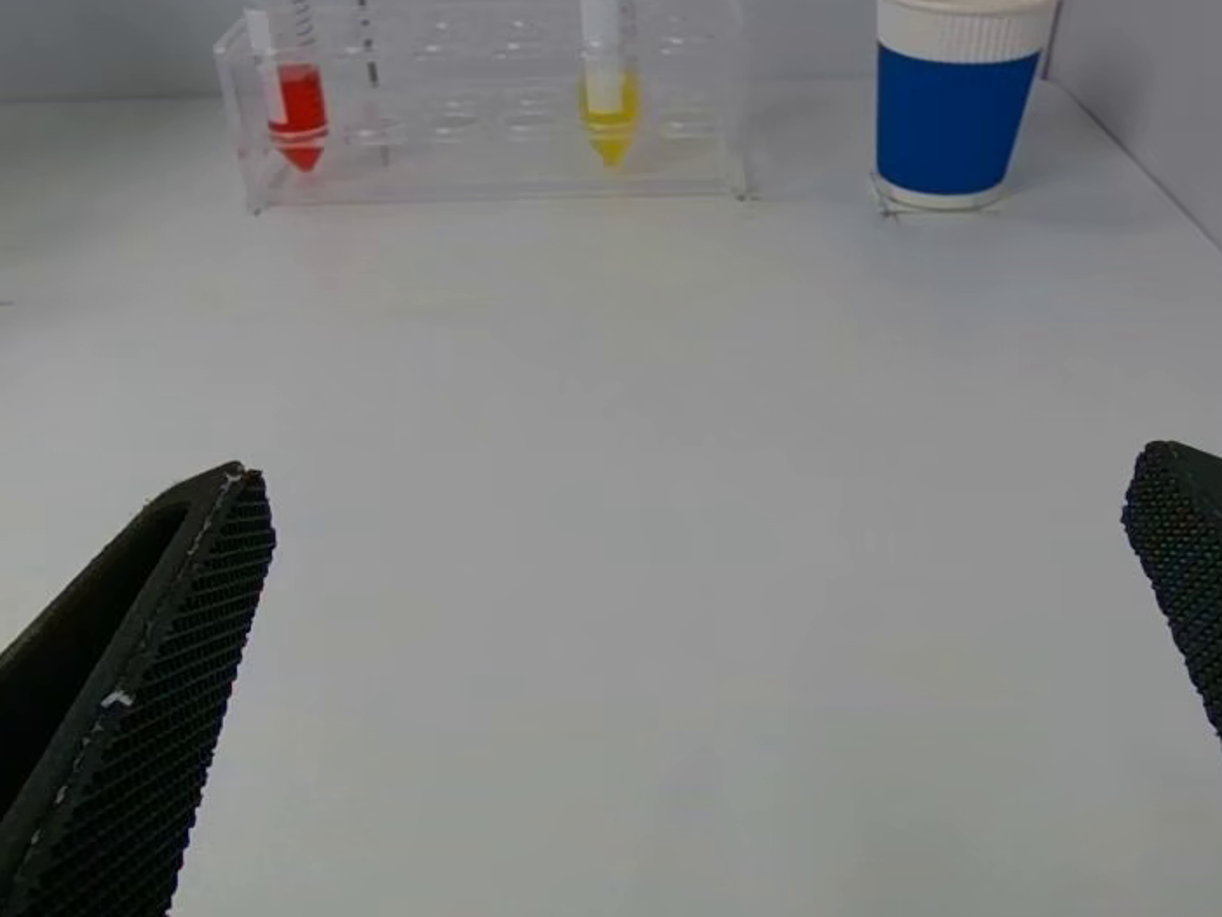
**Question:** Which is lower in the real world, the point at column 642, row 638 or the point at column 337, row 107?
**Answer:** the point at column 642, row 638

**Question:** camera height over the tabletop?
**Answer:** 8.2 inches

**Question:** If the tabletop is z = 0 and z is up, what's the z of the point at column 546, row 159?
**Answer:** 0.6 inches

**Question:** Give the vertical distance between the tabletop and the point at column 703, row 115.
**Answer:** 1.1 inches

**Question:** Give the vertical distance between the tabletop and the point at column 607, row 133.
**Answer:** 1.1 inches

